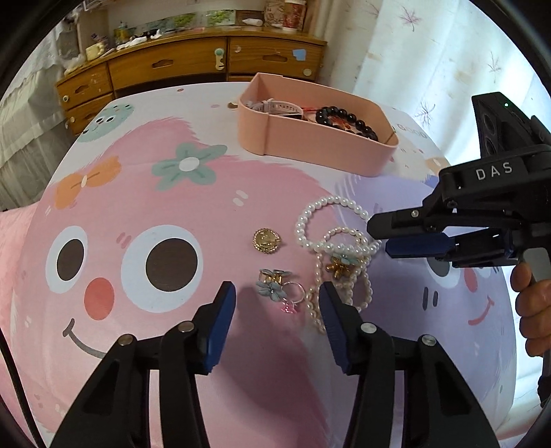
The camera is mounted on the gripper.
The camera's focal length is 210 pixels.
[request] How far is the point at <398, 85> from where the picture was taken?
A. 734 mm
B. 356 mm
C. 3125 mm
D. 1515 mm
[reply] B
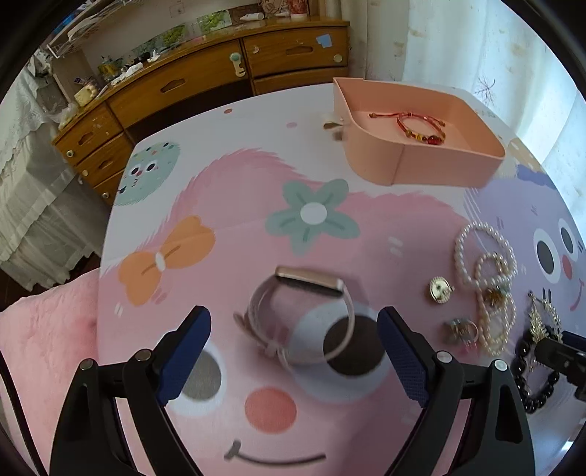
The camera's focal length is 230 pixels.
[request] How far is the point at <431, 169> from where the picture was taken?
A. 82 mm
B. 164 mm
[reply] B
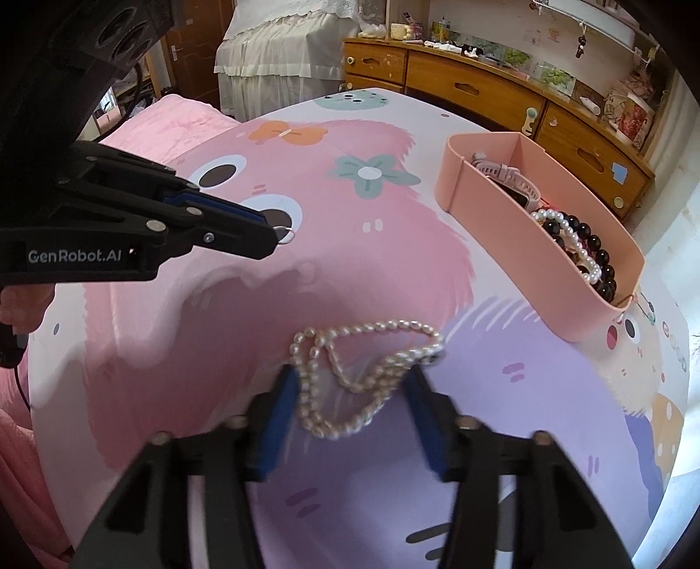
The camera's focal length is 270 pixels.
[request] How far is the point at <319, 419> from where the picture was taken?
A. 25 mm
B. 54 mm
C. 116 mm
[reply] C
